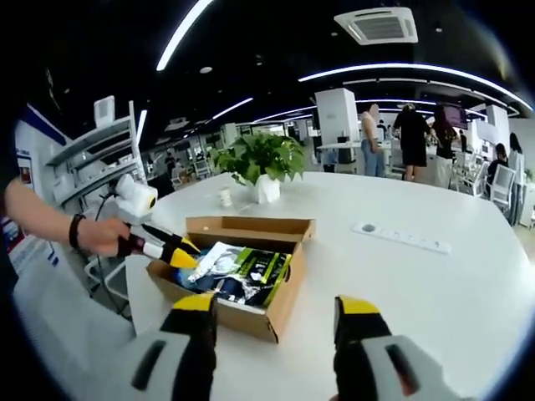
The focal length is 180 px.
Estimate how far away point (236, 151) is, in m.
0.579
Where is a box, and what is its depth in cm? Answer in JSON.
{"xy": [261, 325], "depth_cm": 19.3}
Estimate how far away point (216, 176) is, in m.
1.762
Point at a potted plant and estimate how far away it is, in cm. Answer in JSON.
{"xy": [259, 160], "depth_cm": 64.4}
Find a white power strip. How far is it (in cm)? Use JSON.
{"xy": [366, 229], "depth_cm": 44.6}
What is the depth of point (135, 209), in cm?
21.5
